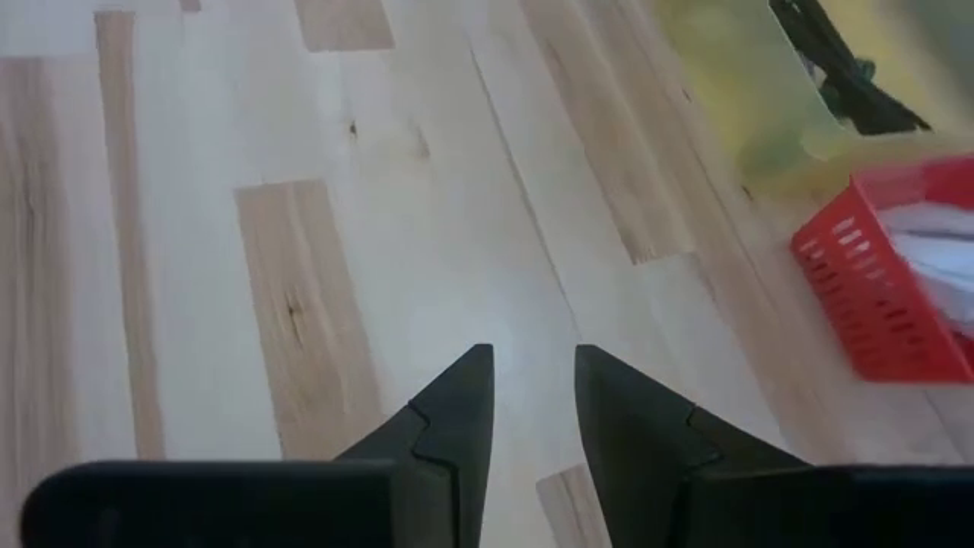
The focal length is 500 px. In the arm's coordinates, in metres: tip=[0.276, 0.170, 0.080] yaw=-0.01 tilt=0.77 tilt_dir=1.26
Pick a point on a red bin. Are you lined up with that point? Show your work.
Red bin: at (901, 341)
Going straight down, the gripper lands at: (444, 409)
Offset right in the picture ≈ 0.221 m
Offset up in the picture ≈ 0.036 m
Picture right, in the arm's axes = (cos(yaw), sin(yaw)) = (cos(-0.01), sin(-0.01)) = (1.000, -0.010)
Picture up, in the arm's axes = (-sin(yaw), cos(yaw)) = (0.010, 1.000)
Move = offset right * picture right + offset up * picture up = 0.221 * (1.000, -0.010) + 0.036 * (0.010, 1.000) = (0.221, 0.034) m
Target = tip + move = (0.276, 0.170) + (0.221, 0.034) = (0.497, 0.204) m
Length of the move = sqrt(0.221^2 + 0.034^2) = 0.224 m
Lined up (within 0.02 m)? 0.224 >= 0.02, so no
